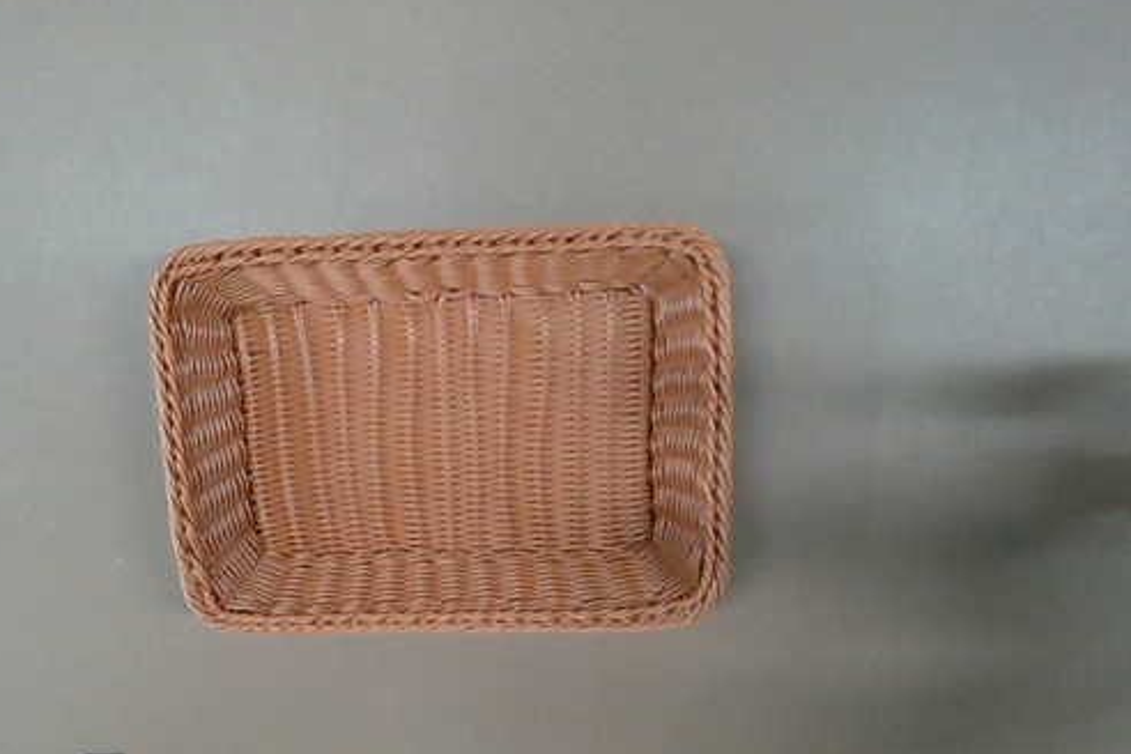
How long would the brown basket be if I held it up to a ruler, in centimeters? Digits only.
34.3
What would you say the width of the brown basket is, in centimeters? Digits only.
24.2
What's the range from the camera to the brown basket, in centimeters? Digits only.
59.8
